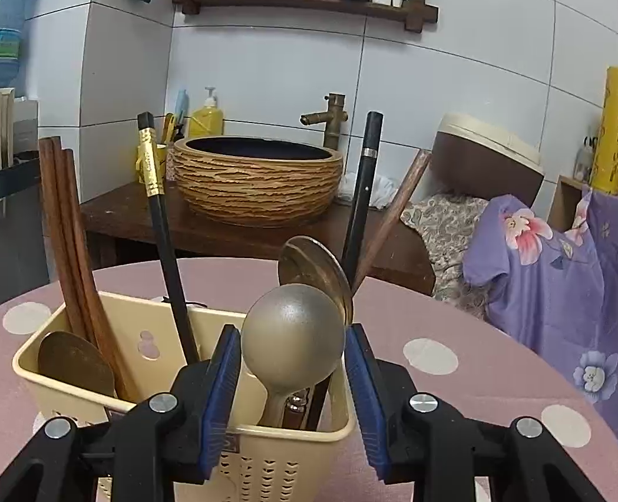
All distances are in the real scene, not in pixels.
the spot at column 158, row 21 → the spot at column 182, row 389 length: 111 cm
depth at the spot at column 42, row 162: 14 cm
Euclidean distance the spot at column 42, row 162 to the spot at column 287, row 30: 97 cm
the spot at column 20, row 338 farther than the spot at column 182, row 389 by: 22 cm
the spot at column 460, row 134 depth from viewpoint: 76 cm
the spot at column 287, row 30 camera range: 90 cm
